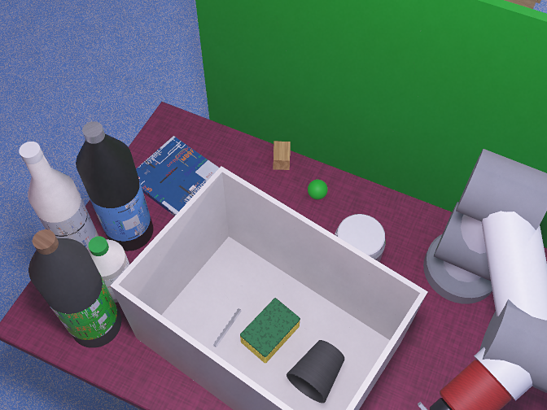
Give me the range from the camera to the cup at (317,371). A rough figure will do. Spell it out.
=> One hundred one centimetres
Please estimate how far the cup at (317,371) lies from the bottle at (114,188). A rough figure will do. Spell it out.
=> Forty-three centimetres
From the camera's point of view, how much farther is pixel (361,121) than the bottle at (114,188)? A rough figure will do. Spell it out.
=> Forty-four centimetres
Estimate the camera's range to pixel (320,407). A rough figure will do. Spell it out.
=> One hundred five centimetres
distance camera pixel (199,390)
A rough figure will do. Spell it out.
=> One hundred seven centimetres
